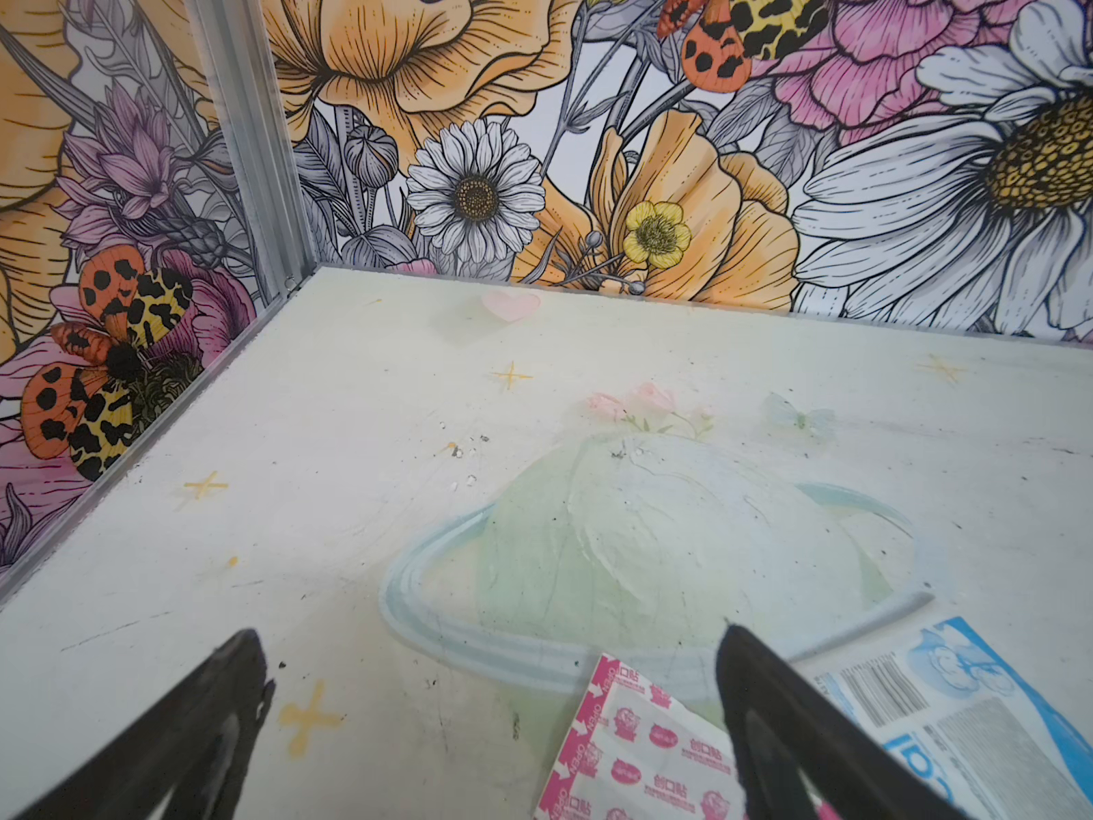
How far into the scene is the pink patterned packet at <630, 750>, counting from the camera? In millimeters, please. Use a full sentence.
Along the camera's viewing axis, the pink patterned packet at <630, 750> is 167 mm out.
